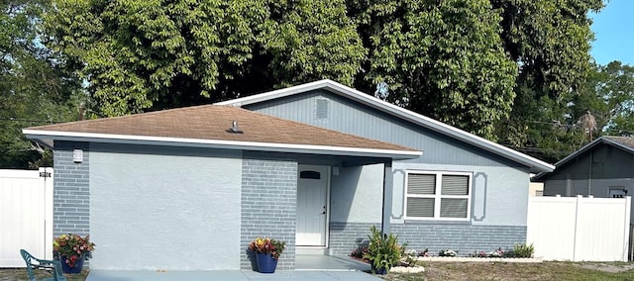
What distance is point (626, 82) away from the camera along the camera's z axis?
4419cm

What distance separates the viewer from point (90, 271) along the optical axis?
350 inches

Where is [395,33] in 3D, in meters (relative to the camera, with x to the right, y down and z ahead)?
(2.42, -3.30, 16.62)

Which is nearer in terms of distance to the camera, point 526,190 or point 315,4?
point 526,190

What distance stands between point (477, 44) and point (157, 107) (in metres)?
10.2

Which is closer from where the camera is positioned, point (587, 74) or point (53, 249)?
point (53, 249)

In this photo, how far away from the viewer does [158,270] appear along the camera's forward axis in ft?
30.3

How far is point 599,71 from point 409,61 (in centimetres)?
3505

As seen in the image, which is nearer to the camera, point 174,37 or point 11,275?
point 11,275

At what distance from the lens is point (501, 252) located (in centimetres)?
1283

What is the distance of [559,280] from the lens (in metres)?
10.5

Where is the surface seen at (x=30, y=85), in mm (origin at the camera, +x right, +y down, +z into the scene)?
(-14765, -2831, 27844)

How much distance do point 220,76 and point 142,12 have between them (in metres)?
3.76

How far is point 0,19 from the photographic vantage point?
1121 inches

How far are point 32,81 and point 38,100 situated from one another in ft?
20.2

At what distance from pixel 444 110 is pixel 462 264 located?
6952mm

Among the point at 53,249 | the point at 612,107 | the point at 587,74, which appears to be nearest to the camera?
the point at 53,249

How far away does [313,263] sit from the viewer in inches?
426

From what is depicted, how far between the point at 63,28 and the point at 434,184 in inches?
464

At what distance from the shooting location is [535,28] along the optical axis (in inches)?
716

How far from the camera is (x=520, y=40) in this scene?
18.7 m

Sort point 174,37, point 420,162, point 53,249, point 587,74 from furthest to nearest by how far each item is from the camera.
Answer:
point 587,74
point 174,37
point 420,162
point 53,249

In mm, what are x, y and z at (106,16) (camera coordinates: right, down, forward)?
(-6252, -3692, 16062)
